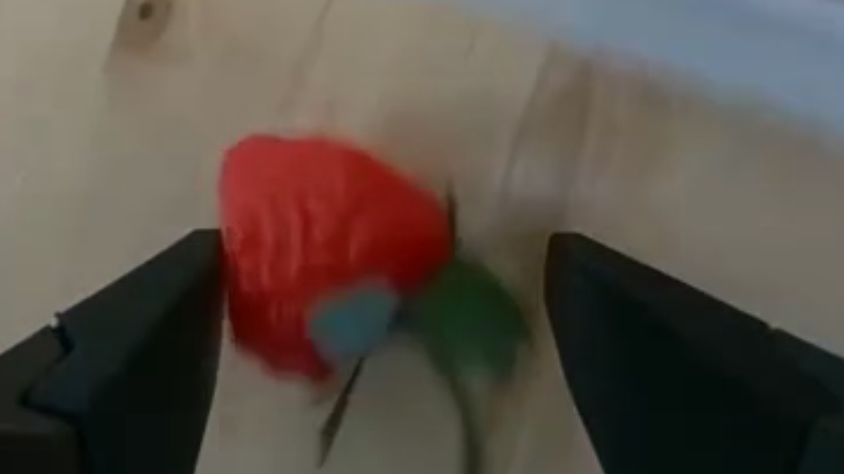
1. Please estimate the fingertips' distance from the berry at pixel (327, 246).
0.012 meters
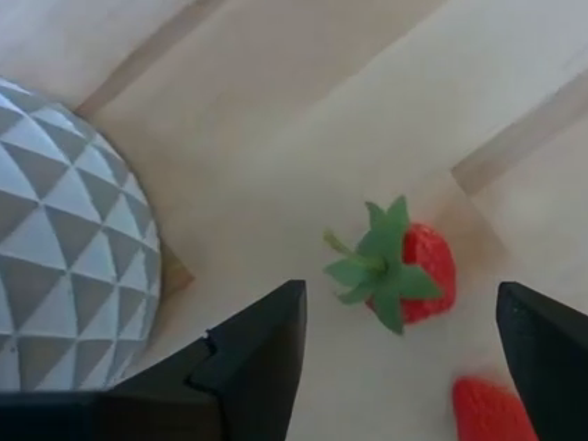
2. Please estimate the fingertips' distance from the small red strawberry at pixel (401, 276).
0.036 meters
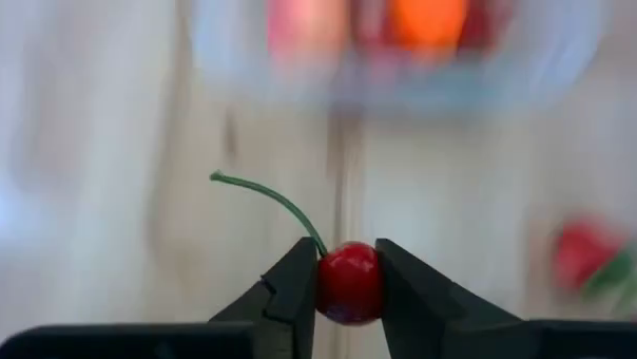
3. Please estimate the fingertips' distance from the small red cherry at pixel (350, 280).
0.021 meters
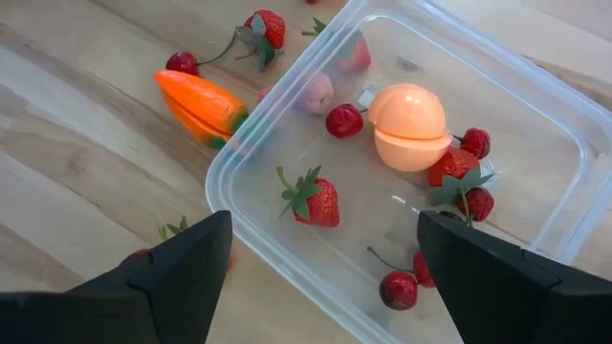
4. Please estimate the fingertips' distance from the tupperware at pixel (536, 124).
0.233 meters
